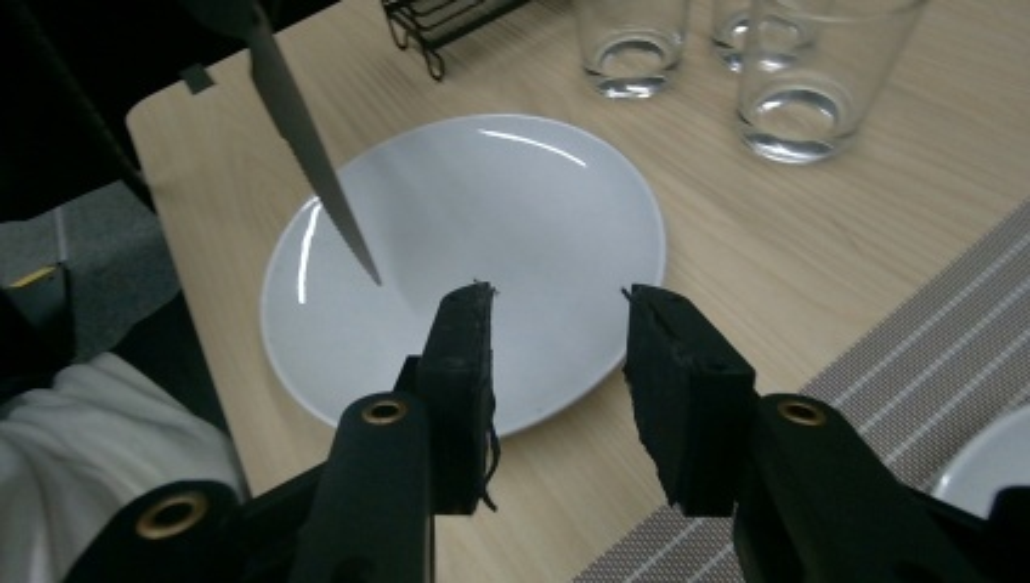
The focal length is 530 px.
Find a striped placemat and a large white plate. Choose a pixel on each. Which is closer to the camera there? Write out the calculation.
Striped placemat: at (931, 377), depth ≈ 21.1 cm
Large white plate: at (499, 200), depth ≈ 30.0 cm
Compare the depths: 21.1 < 30.0
Closer: striped placemat
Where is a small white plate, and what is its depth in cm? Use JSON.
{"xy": [989, 467], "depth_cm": 17.6}
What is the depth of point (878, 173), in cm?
27.3
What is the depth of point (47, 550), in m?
0.234
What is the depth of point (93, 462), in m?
0.285
